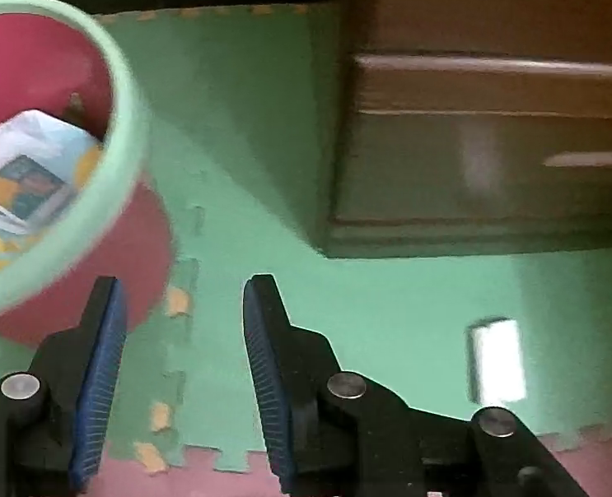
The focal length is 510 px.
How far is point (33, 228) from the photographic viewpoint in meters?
0.301

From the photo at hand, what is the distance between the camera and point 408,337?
480 millimetres

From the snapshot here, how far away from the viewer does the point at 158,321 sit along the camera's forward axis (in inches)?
18.87

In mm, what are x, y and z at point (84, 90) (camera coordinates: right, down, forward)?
(-180, -128, 372)

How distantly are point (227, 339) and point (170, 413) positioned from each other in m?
0.090

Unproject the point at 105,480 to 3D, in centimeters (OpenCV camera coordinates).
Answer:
(-17.5, 23.0, 42.3)

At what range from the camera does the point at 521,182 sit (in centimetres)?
35.0

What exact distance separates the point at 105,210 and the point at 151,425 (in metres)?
0.274

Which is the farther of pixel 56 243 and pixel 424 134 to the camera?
pixel 424 134

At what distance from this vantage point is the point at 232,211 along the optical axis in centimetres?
52.0

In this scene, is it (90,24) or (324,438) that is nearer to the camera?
(324,438)

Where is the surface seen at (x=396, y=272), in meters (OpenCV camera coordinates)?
(0.090, 0.025, 0.500)

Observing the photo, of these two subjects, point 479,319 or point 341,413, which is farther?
point 479,319

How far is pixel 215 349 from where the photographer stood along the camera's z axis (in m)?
0.472

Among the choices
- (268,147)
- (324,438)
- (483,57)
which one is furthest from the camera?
(268,147)

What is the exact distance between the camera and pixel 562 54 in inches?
8.75

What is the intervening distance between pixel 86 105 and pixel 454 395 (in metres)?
0.428

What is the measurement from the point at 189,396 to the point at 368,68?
0.344 metres

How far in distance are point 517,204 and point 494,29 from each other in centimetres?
20.8

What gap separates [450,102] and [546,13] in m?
0.076

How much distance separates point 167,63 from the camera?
0.589 metres

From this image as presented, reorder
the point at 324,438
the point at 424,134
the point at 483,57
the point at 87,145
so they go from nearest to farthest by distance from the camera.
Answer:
the point at 324,438 → the point at 483,57 → the point at 424,134 → the point at 87,145

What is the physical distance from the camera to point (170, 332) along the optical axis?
47.6 cm
